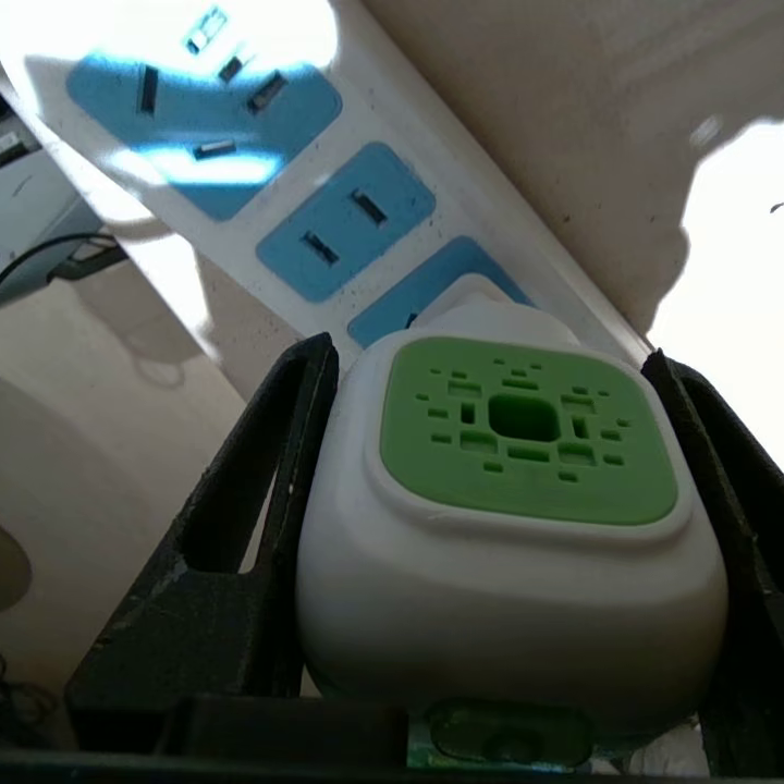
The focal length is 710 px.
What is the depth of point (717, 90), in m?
0.187
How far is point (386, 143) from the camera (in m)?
0.177
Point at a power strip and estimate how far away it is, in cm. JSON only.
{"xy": [341, 213], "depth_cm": 18.5}
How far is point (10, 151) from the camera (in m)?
0.668
